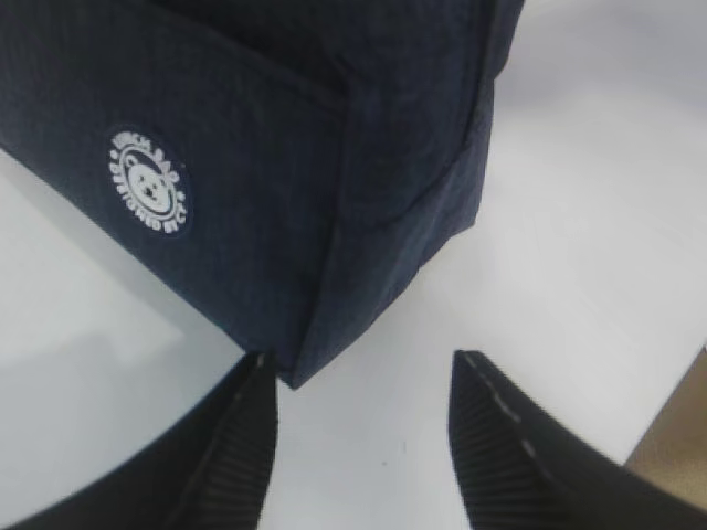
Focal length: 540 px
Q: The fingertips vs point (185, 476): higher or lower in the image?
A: Higher.
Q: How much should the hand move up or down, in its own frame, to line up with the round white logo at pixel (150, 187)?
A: Up: 28 millimetres.
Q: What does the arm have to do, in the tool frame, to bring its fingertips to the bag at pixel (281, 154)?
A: Left: 20 millimetres, up: 46 millimetres, forward: 33 millimetres.
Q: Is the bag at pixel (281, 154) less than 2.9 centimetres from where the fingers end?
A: No.
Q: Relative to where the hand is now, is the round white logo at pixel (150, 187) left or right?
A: Left.
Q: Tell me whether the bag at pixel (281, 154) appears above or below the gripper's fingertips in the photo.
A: Above.
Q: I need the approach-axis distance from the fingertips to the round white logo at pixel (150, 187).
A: 69 millimetres.
